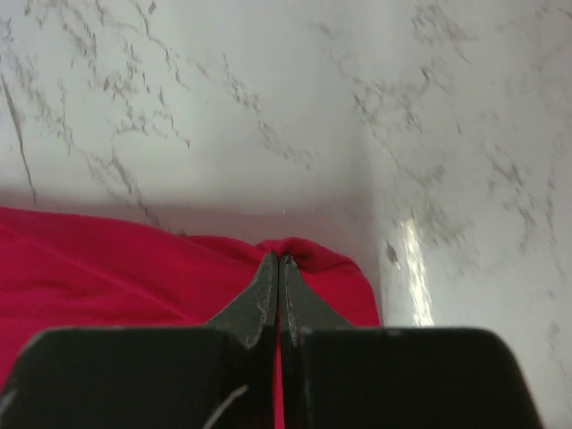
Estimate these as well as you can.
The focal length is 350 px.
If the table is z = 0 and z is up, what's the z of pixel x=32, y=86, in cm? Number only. 0.0
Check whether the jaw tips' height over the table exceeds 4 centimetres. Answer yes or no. yes
